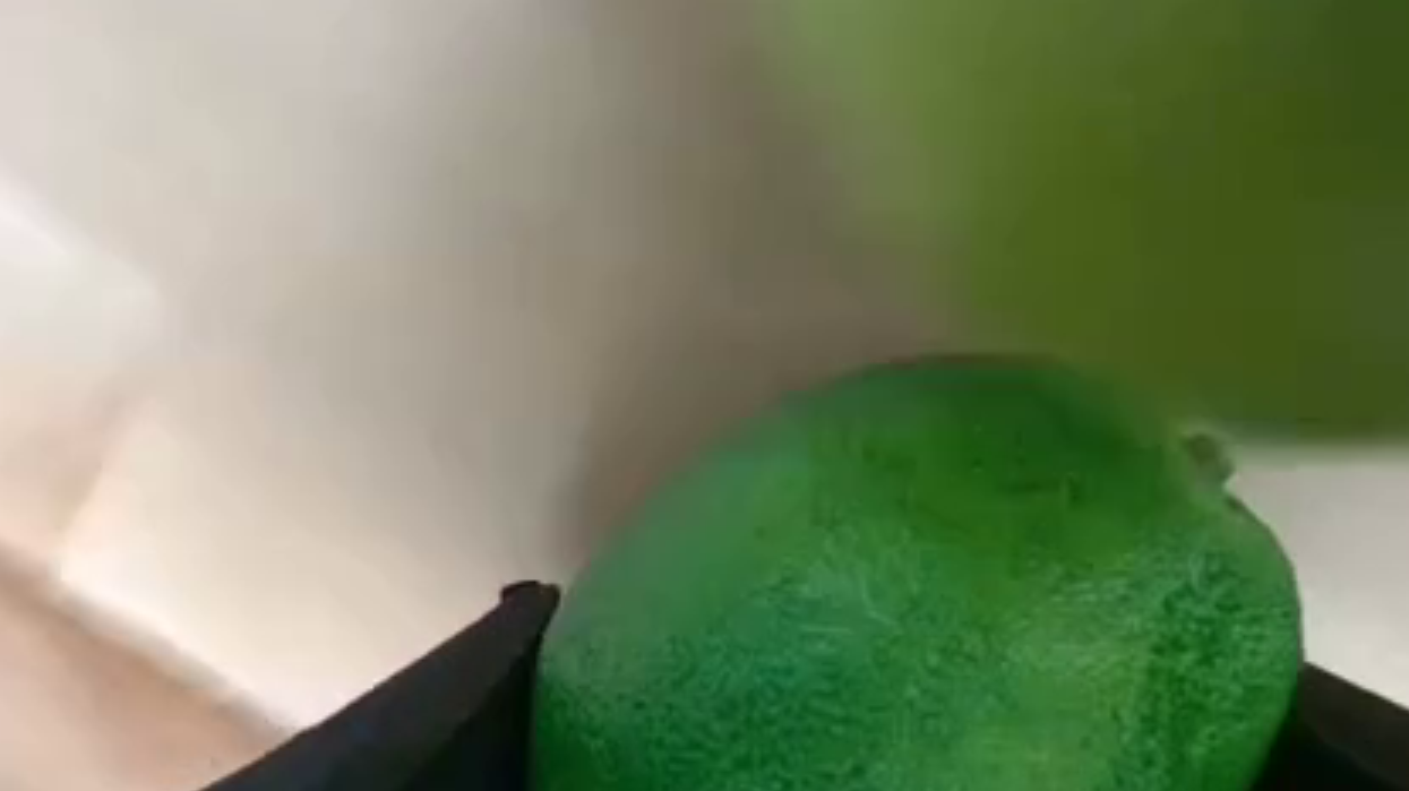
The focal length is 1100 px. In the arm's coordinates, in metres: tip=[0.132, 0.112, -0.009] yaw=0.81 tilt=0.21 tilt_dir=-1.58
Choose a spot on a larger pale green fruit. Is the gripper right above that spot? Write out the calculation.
Larger pale green fruit: pixel (1298, 96)
Spot straight below the gripper: (848, 627)
Error right in the picture ≈ 0.033 m
Error up in the picture ≈ 0.051 m
Picture right, in the arm's axes = (cos(yaw), sin(yaw)) = (cos(0.81), sin(0.81)) = (0.689, 0.724)
Picture up, in the arm's axes = (-sin(yaw), cos(yaw)) = (-0.724, 0.689)
Move = error right × picture right + error up × picture up = 0.033 × (0.689, 0.724) + 0.051 × (-0.724, 0.689) = (-0.014, 0.059) m
New position = tip + move = (0.132, 0.112) + (-0.014, 0.059) = (0.118, 0.171) m
Length of the move = √((-0.014)² + 0.059²) = 0.061 m
Lined up (within 0.02 m)? 0.061 ≥ 0.02, so no
